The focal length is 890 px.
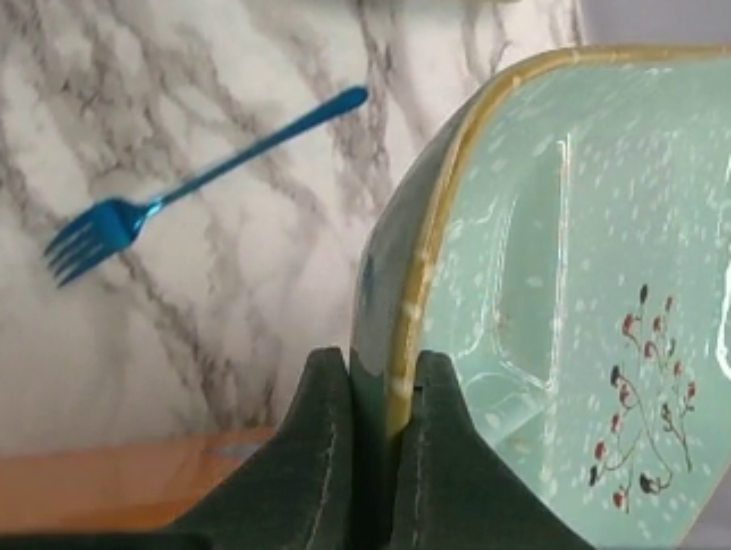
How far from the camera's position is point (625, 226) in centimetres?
21.3

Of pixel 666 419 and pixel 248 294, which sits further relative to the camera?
pixel 248 294

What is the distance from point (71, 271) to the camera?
1.328ft

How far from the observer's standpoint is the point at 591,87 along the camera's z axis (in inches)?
6.56

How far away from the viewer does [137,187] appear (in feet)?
1.393

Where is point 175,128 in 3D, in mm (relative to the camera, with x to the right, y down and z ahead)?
(-91, -71, 436)

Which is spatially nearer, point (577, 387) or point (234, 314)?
point (577, 387)

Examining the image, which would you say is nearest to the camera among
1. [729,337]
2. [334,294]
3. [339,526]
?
[339,526]

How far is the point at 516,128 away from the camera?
15.5cm

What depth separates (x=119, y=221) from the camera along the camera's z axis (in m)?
0.417

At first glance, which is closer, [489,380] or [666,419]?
[489,380]

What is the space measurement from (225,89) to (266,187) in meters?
0.055

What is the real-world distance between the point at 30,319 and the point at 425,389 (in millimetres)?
315

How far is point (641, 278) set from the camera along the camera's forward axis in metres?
0.230

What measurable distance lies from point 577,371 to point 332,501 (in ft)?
0.431

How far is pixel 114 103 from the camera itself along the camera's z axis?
0.414 meters

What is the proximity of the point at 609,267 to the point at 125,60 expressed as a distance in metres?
0.283

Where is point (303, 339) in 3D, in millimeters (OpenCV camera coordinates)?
(-34, 36, 498)

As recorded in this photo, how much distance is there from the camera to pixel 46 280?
0.400 meters

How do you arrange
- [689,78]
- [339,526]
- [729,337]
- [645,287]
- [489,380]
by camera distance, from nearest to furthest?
1. [339,526]
2. [489,380]
3. [689,78]
4. [645,287]
5. [729,337]

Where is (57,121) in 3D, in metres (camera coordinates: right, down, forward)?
(-0.134, -0.067, 0.397)

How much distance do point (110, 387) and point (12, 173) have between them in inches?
4.19

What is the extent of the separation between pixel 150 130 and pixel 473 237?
30.1cm
